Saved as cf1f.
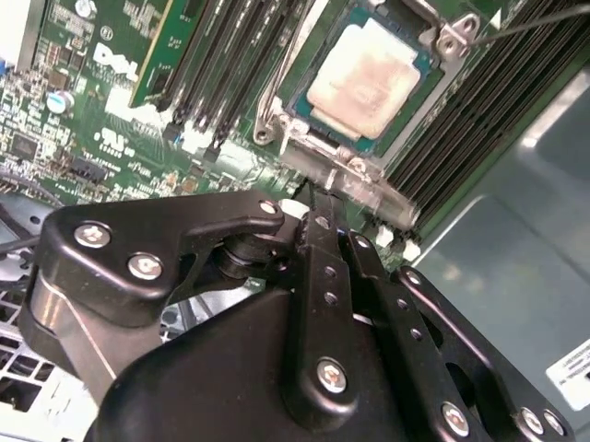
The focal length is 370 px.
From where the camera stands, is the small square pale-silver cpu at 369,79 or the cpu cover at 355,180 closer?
the small square pale-silver cpu
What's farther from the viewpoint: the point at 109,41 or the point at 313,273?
the point at 109,41
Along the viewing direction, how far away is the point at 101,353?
6 cm
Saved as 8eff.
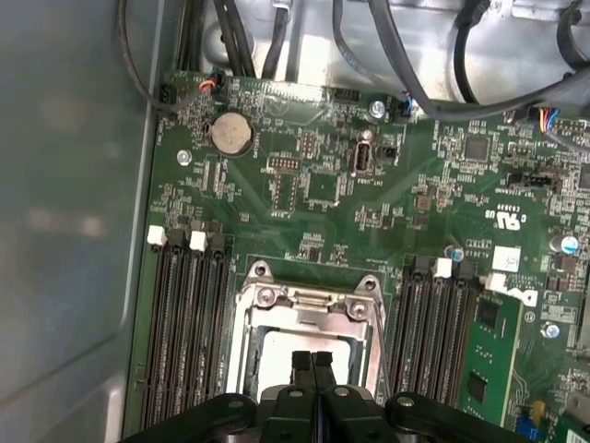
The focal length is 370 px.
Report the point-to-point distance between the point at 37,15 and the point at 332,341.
17 cm
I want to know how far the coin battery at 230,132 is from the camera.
18 cm
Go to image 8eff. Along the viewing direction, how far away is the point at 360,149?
17 cm
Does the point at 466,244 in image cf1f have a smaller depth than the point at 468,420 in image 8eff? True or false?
false
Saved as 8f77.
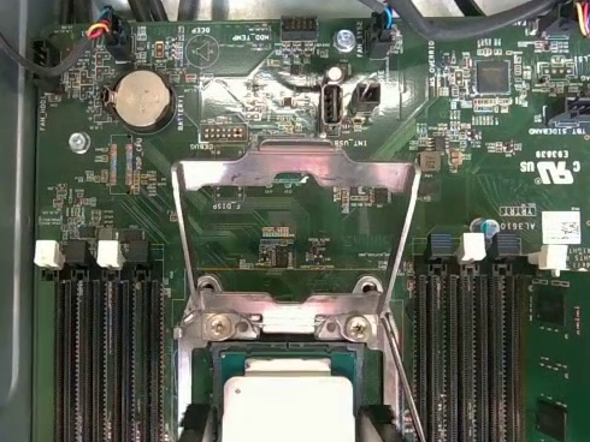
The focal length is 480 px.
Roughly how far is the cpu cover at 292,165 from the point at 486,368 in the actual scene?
10 cm
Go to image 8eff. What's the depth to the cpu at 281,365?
18 cm
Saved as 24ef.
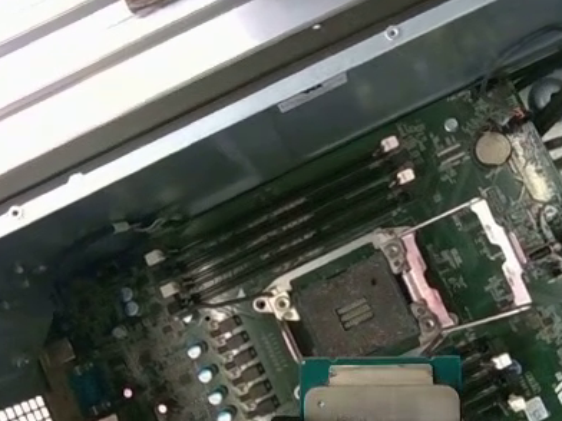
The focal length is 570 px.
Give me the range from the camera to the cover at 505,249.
27 cm
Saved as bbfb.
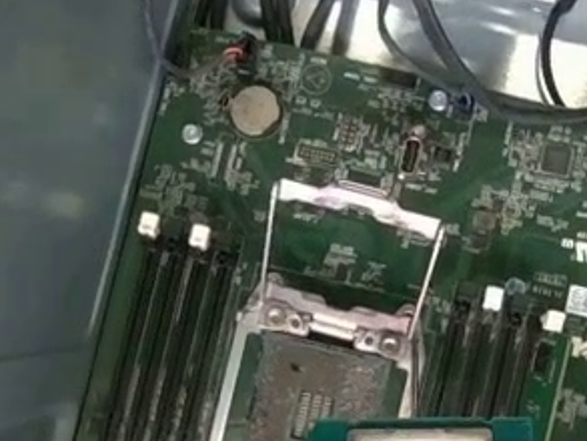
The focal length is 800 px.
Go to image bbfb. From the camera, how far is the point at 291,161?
32 cm
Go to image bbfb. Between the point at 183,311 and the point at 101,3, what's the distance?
12 cm
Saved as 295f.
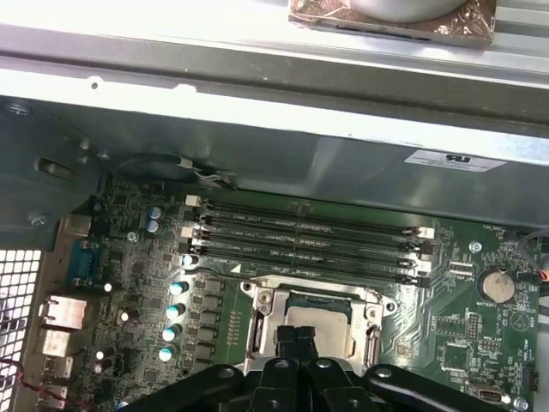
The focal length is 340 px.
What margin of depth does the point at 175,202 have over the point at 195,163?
4 cm
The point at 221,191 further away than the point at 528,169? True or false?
true
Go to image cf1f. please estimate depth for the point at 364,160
19 cm
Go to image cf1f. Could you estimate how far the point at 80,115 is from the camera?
18 cm
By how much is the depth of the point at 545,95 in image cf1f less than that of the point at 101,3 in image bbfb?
8 cm
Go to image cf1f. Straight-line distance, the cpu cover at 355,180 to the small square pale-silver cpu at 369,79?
5 cm
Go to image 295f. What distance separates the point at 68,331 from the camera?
20 cm
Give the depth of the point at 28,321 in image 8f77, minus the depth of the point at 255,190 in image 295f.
-7 cm
